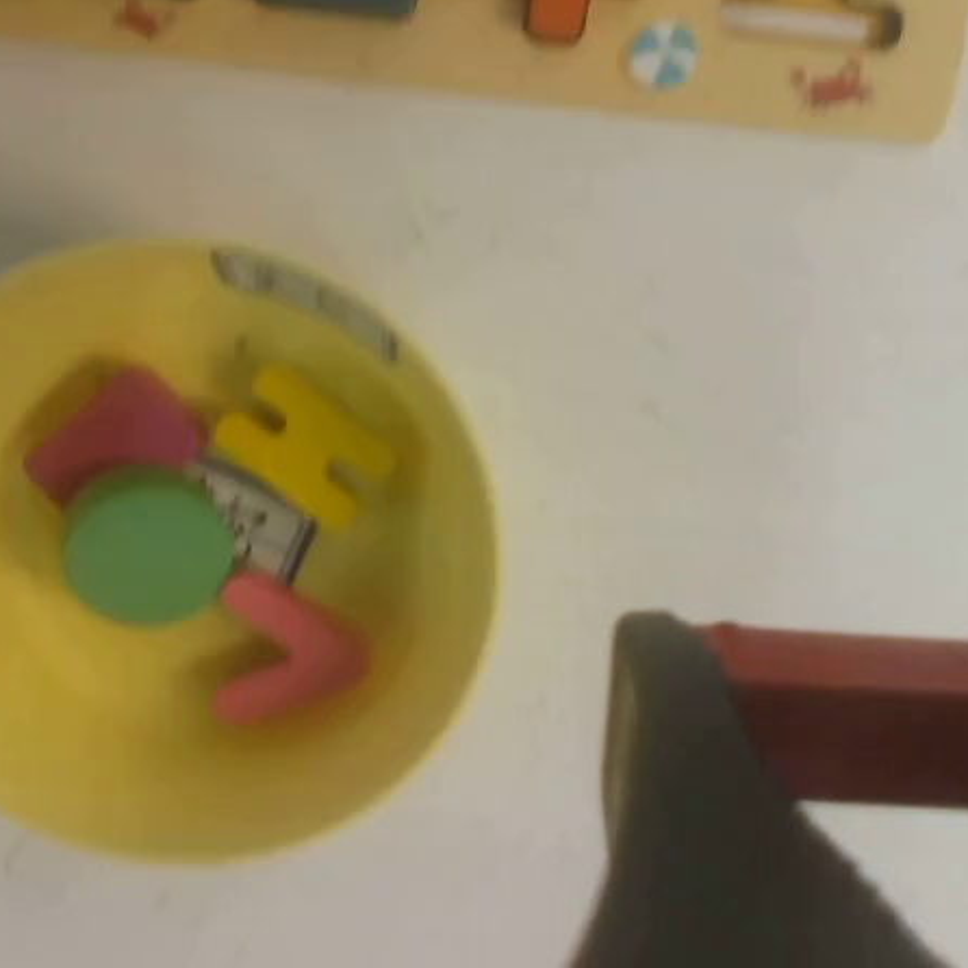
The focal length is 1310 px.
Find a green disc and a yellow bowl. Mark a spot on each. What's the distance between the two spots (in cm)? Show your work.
Green disc: at (146, 543), depth ~ 25.9 cm
Yellow bowl: at (70, 717), depth ~ 26.8 cm
Offset across the image ~ 4.0 cm
Depth offset = 26.8 - 25.9 = 0.9 cm
Distance = sqrt(offset across the image**2 + depth offset**2) = sqrt(4.0**2 + 0.9**2) = 4.1 cm
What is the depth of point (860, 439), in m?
0.27
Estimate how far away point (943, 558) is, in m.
0.27
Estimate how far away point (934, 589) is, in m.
0.27
